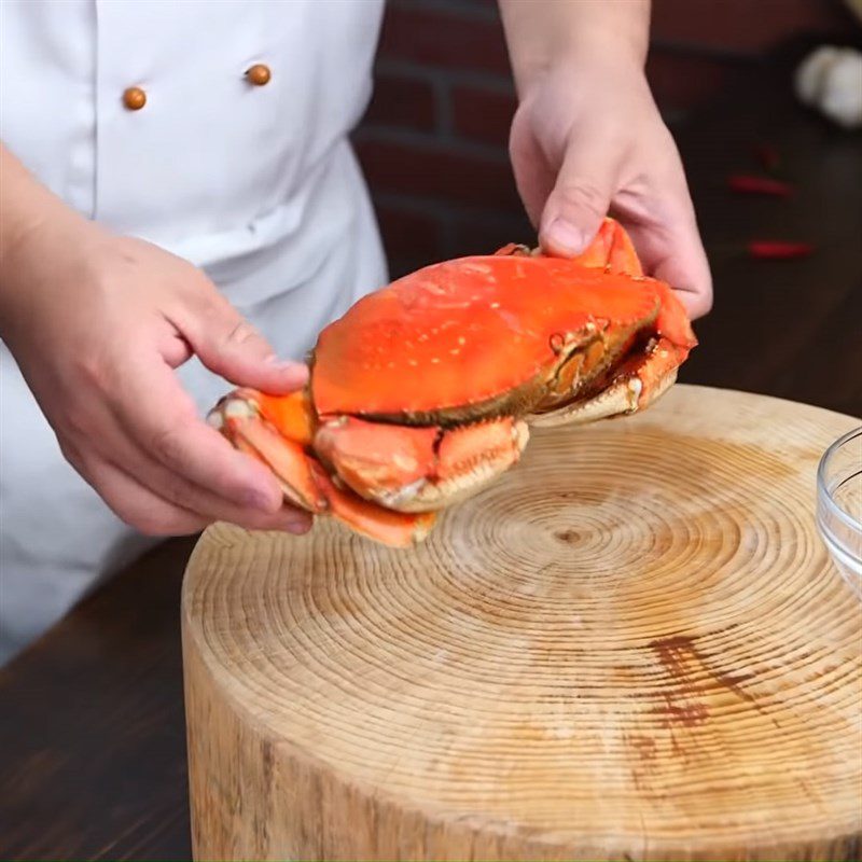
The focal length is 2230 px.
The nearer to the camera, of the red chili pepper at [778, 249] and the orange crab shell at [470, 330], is the orange crab shell.
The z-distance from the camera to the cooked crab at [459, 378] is 950 mm.
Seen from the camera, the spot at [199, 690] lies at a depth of 963 mm.
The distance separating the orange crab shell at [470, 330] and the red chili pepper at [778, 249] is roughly 610 mm.
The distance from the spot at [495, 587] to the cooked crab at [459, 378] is 112 mm.
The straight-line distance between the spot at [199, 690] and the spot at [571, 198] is 300 mm.
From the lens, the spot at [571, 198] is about 1074 mm away.
